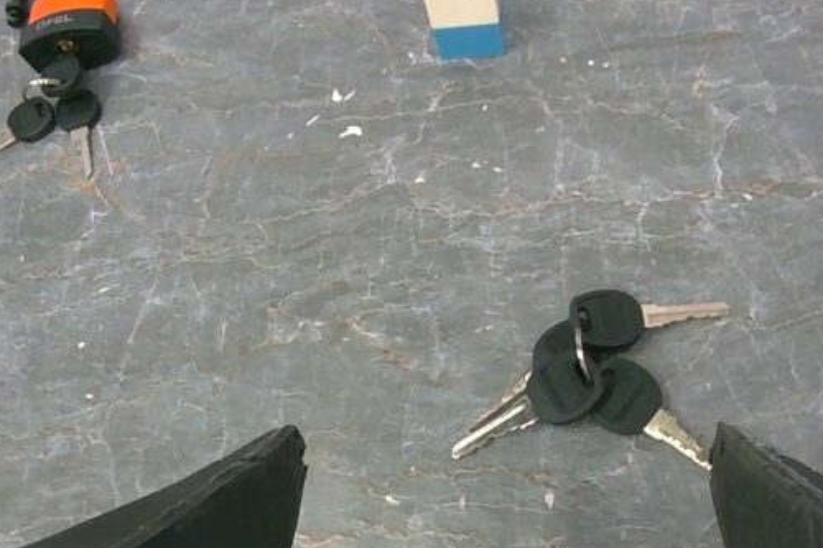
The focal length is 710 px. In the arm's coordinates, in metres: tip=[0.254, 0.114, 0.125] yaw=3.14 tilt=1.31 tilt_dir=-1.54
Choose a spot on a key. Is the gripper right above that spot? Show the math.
Key: pixel (614, 320)
Spot straight below the gripper: (546, 540)
Offset right in the picture ≈ 0.029 m
Offset up in the picture ≈ 0.080 m
Picture right, in the arm's axes = (cos(yaw), sin(yaw)) = (cos(3.14), sin(3.14)) = (-1.000, 0.002)
Picture up, in the arm's axes = (-sin(yaw), cos(yaw)) = (-0.002, -1.000)
Move = offset right · picture right + offset up · picture up = 0.029 · (-1.000, 0.002) + 0.080 · (-0.002, -1.000) = (-0.029, -0.080) m
Target = tip + move = (0.254, 0.114) + (-0.029, -0.080) = (0.225, 0.034) m
Length of the move = √((-0.029)² + (-0.080)²) = 0.085 m
Lined up (within 0.02 m)? 0.085 ≥ 0.02, so no
